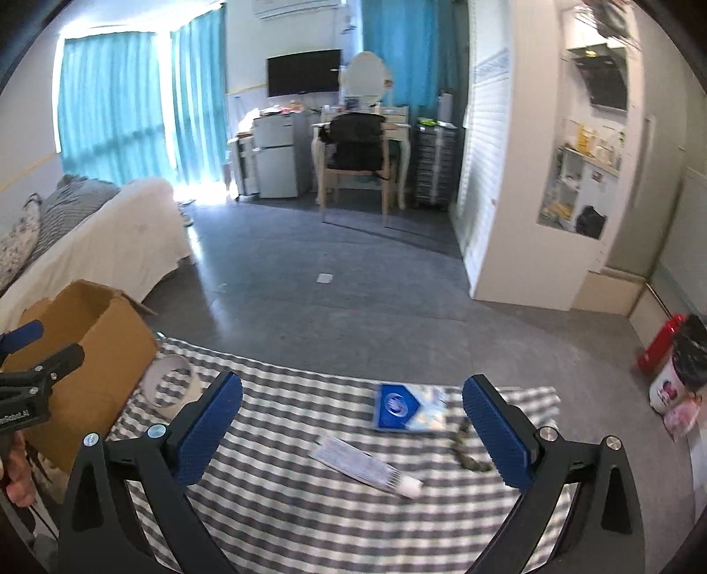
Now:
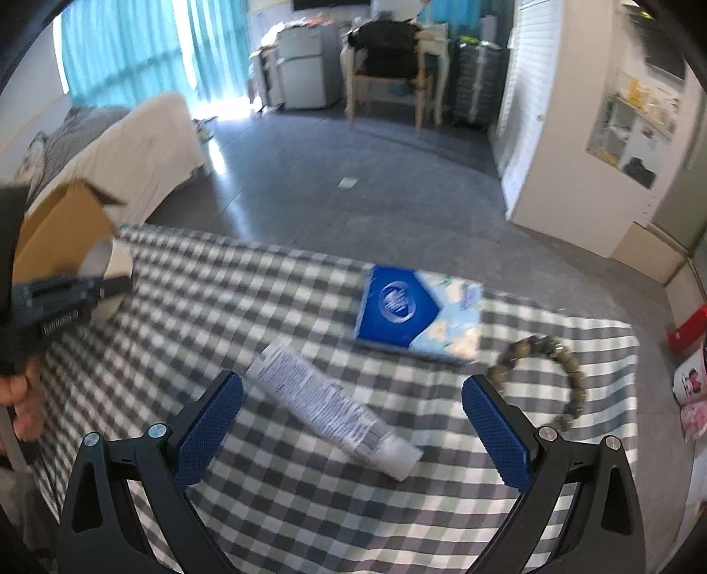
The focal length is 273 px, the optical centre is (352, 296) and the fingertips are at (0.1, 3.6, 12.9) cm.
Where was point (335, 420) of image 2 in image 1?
[371, 472]
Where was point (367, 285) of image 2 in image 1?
[378, 396]
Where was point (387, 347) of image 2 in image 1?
[394, 430]
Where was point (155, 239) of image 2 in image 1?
[204, 359]
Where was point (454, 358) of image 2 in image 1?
[431, 431]
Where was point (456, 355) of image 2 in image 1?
[432, 428]
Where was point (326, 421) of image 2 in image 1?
[366, 474]
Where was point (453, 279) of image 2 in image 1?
[426, 387]
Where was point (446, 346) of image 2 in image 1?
[425, 425]
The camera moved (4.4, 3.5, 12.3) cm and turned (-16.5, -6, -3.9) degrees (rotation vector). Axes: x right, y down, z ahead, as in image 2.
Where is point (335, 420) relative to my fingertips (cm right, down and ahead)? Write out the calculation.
Same point in image 1: (371, 472)
Lens distortion: large, but it has little effect on this depth
With the camera's turn undone = (371, 472) rotated by (16.5, 6, 3.9) degrees = (388, 379)
Shift in x = 388 - 335 = 53 px
Pixels from centre = 388 - 352 = 36 px
Depth = (focal length * move right - pixels from centre * move ahead) / shift = (273 * 4.4 - 36 * 12.3) / 53 = (1201.2 - 442.8) / 53 = 758.4 / 53 = 14.3 cm
Right of the camera ~ -1.0 cm
Down from the camera ~ 7.0 cm
From the fingertips = (right, down, depth) - fingertips = (-1.0, 7.0, 14.3) - (0.1, 3.6, 12.9) = (-1.1, 3.4, 1.4) cm
Between the fingers? no
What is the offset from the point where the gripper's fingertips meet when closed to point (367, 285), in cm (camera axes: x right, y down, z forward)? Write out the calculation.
Same point in image 1: (378, 396)
Lens distortion: small
With the camera's turn undone = (378, 396) rotated by (16.5, 6, 3.9) degrees = (401, 316)
Shift in x = 401 - 367 = 34 px
Pixels from centre = 401 - 352 = 49 px
Depth = (focal length * move right - pixels from centre * move ahead) / shift = (273 * 4.4 - 49 * 12.3) / 34 = (1201.2 - 602.7) / 34 = 598.5 / 34 = 17.6 cm
Right of the camera = (x - centre x) * depth / focal length = (367 - 352) * 17.6 / 273 = 1.0 cm
Down from the camera = (y - centre y) * depth / focal length = (285 - 296) * 17.6 / 273 = -0.7 cm
From the fingertips = (right, down, depth) - fingertips = (1.0, -0.7, 17.6) - (0.1, 3.6, 12.9) = (0.9, -4.3, 4.7) cm
Between the fingers? no
